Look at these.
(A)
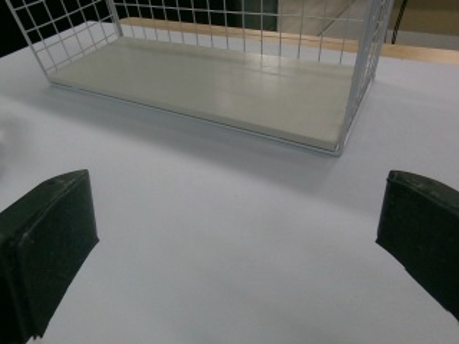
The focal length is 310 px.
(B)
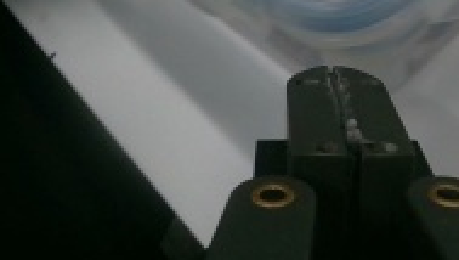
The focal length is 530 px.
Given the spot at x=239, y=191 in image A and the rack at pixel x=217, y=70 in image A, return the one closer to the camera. the spot at x=239, y=191 in image A
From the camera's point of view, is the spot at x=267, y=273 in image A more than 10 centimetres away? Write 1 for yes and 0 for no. 1
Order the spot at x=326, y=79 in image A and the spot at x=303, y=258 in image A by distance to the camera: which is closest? the spot at x=303, y=258 in image A
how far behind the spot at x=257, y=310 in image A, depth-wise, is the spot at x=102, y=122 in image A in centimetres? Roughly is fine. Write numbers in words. seventeen centimetres
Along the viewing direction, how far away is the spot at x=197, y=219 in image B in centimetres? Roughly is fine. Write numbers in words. fourteen centimetres
